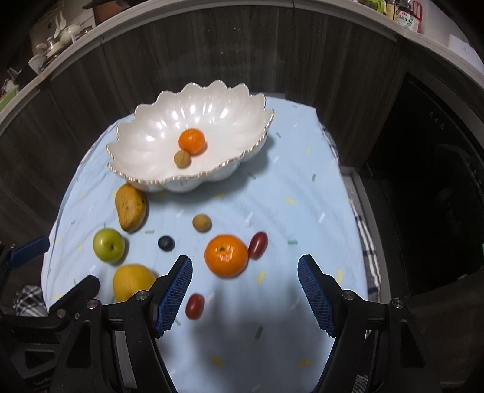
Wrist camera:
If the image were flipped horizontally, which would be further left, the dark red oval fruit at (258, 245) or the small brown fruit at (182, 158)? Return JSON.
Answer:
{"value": "the dark red oval fruit"}
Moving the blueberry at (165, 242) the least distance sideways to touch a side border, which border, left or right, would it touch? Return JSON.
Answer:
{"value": "left"}
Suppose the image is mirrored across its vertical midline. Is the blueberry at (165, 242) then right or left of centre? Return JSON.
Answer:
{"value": "right"}
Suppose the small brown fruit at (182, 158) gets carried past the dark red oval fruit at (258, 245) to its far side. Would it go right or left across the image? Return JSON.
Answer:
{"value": "right"}
